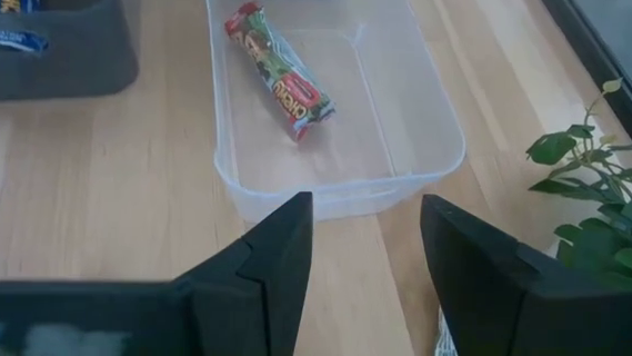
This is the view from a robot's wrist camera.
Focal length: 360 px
Q: Please state the horizontal and vertical adjustment that aligns the gripper's axis with the dark bin at 86,66. No need to be exact.
A: 169 mm left, 29 mm up
Q: What's the forward offset of the dark bin at 86,66 from the fingertips along the tool axis? No need to be exact.
A: approximately 137 mm
